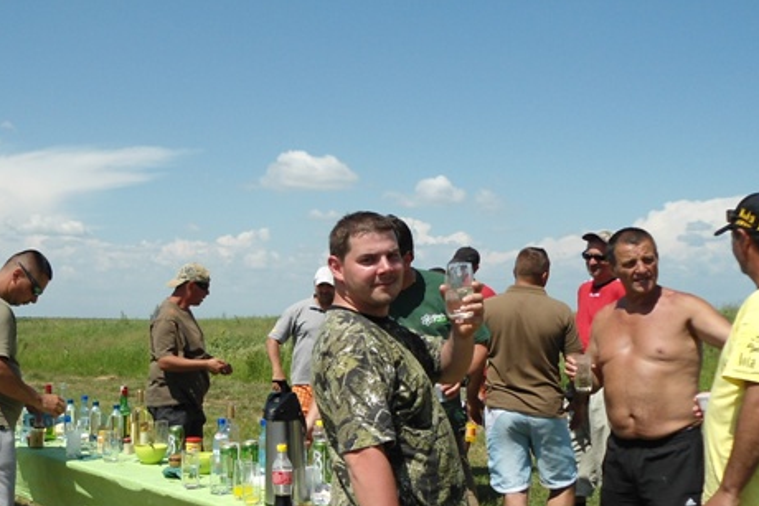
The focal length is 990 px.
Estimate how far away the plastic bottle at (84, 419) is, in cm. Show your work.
Edge pixels: (84, 394), (85, 449)
Actual size: about 29.0 cm
Size in the image = sqrt((85 - 84)^2 + (449 - 394)^2) = 55 px
Depth = focal length * actual size / size in the image = 990 * 29.0 / 55 = 522.0 cm
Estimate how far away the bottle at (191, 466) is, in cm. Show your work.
Edge pixels: (192, 437), (189, 489)
Actual size: about 19.4 cm
Size in the image = sqrt((192 - 189)^2 + (489 - 437)^2) = 52 px
Depth = focal length * actual size / size in the image = 990 * 19.4 / 52 = 369.3 cm
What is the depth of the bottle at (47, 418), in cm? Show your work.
Edge pixels: (47, 382), (47, 440)
Actual size: about 29.7 cm
Size in the image = 440 - 382 = 58 px
Depth = focal length * actual size / size in the image = 990 * 29.7 / 58 = 506.9 cm
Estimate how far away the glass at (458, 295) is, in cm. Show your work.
Edge pixels: (459, 261), (459, 324)
Actual size: about 15.9 cm
Size in the image = 324 - 261 = 63 px
Depth = focal length * actual size / size in the image = 990 * 15.9 / 63 = 249.9 cm
